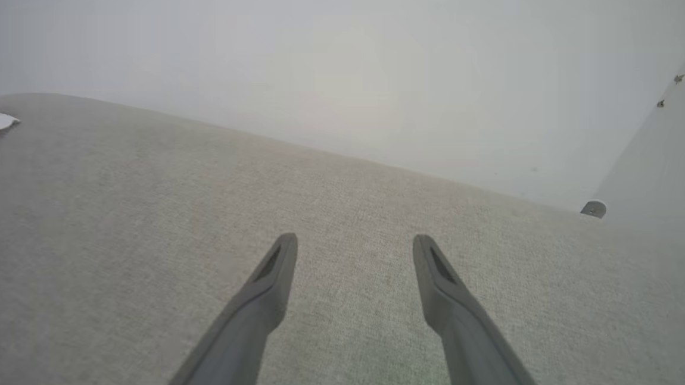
| the pale wall seen at column 351, row 65 depth estimate | 45.4 cm |
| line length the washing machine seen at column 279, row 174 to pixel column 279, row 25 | no washing machine visible |
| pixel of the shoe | shoe not found |
